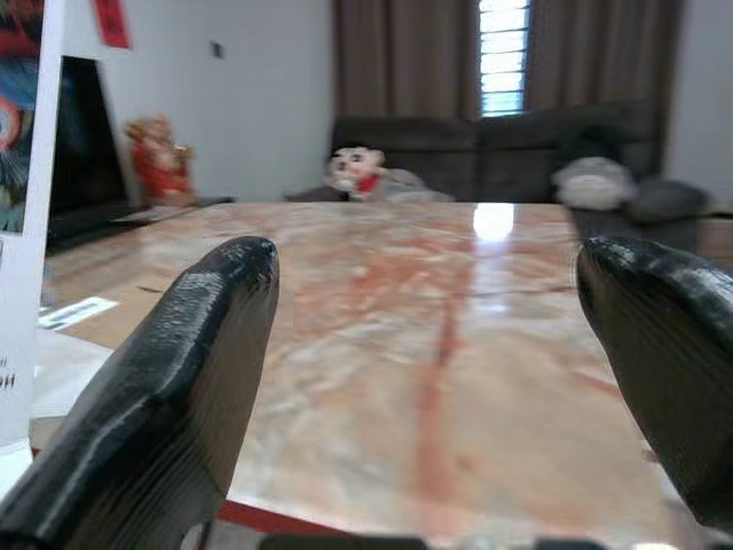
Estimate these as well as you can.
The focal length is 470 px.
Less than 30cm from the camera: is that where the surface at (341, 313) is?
no
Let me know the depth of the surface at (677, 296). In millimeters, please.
69mm
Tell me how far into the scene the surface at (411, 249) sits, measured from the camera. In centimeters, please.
72.1cm
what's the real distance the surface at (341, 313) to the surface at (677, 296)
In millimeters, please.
443mm
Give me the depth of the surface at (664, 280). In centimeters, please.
7.2cm
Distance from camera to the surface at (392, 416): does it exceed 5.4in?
yes
